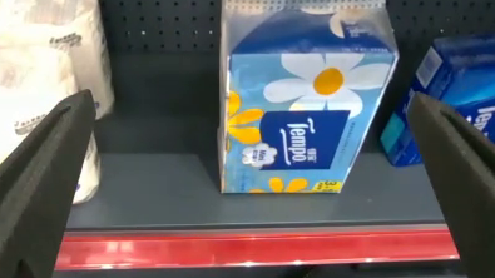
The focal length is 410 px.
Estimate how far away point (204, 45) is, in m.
0.619
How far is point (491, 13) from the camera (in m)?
0.596
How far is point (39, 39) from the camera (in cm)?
42.5
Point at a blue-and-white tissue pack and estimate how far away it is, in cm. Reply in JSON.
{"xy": [310, 49], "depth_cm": 31.7}
